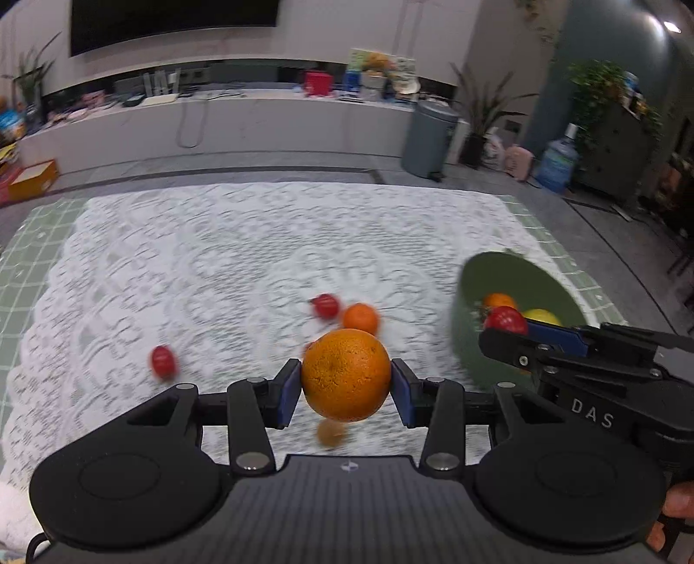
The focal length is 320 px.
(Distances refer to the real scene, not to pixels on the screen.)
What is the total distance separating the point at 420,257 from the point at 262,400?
0.422 metres

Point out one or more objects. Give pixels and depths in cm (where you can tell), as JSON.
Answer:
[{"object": "green grid mat", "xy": [34, 243]}, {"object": "red tomato", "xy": [326, 305], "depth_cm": 36.3}, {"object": "green bowl", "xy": [473, 330]}, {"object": "white lace cloth", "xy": [217, 260]}]

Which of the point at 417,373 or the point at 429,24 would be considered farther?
the point at 429,24

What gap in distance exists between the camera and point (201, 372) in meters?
0.300

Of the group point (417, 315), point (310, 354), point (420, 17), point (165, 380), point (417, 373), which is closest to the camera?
point (310, 354)

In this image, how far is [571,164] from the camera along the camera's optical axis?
6.387 ft

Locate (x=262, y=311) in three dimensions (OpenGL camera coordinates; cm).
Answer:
(-10.1, -2.5, -36.8)

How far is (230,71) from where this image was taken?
1.452m

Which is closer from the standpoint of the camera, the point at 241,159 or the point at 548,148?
the point at 241,159

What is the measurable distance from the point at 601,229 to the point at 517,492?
8.831ft

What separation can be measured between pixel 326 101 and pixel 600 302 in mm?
1542

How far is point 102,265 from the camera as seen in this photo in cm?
36.8

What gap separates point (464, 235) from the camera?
0.561 meters

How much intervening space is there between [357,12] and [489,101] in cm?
103.9

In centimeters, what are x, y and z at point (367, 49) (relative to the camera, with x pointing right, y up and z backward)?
(10.8, 140.4, -151.1)

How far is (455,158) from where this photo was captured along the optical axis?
1.908 metres

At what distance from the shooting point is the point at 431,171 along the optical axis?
1678 millimetres

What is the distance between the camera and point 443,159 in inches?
64.37
